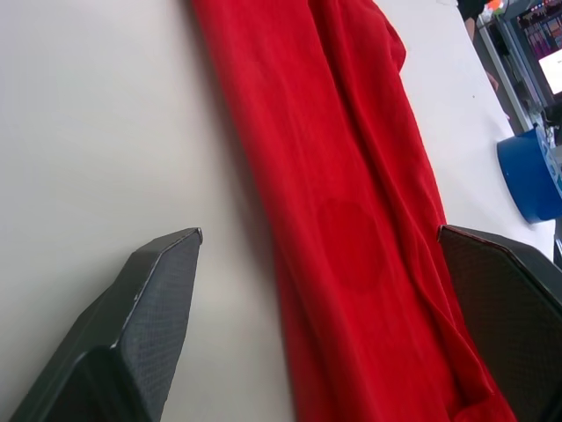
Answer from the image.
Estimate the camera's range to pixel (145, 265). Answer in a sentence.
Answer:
Measured from the camera, pixel (145, 265) is 2.8 inches away.
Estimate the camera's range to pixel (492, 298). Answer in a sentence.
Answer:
Measured from the camera, pixel (492, 298) is 2.9 inches away.
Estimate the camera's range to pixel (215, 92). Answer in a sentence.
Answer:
Measured from the camera, pixel (215, 92) is 5.0 inches away.
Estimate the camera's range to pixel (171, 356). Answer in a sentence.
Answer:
Measured from the camera, pixel (171, 356) is 2.9 inches away.
